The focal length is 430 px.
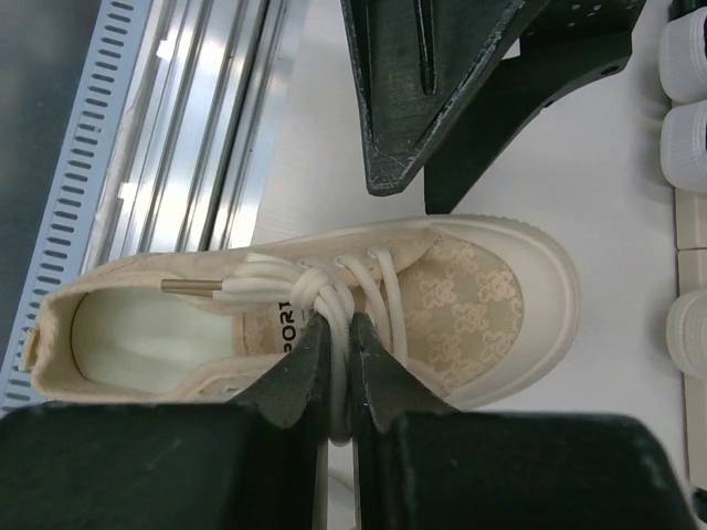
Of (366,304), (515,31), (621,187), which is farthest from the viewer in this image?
(621,187)

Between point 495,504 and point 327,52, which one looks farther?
point 327,52

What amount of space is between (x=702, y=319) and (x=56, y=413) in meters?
0.465

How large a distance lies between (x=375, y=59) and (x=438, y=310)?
3.89 inches

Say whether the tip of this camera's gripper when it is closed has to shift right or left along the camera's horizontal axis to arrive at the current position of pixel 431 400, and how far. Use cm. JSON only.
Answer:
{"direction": "right", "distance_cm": 1.8}

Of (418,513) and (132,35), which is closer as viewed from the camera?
(418,513)

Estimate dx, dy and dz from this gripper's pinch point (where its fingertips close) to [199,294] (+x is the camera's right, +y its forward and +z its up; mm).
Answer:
(-54, 12, 11)

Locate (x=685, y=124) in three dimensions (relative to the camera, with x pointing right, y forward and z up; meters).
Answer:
(0.285, 0.367, 0.124)

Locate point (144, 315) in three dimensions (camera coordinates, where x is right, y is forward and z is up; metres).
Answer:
(-0.090, 0.185, -0.020)

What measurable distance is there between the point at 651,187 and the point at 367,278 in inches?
16.09

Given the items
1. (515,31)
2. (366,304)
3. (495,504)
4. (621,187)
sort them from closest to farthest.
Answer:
1. (495,504)
2. (515,31)
3. (366,304)
4. (621,187)

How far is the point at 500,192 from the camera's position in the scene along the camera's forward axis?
1.345ft

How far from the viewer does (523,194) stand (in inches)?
16.26

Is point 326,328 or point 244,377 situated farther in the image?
point 244,377

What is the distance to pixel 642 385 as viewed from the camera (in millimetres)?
421

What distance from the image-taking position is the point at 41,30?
362mm

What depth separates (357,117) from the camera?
1.300ft

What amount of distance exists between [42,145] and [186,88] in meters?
0.127

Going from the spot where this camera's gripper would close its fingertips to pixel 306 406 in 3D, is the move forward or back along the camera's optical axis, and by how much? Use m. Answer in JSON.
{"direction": "back", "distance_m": 0.075}

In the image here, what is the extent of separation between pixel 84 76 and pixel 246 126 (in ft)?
0.462

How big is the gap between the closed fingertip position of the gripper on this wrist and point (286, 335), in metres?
0.027

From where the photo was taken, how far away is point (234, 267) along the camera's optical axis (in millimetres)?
162

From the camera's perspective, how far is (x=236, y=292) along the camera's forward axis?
0.156 metres

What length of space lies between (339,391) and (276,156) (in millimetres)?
306

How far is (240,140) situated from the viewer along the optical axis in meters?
0.385

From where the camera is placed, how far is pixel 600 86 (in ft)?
1.406

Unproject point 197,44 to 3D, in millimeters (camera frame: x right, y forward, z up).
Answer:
(-139, 381, 199)
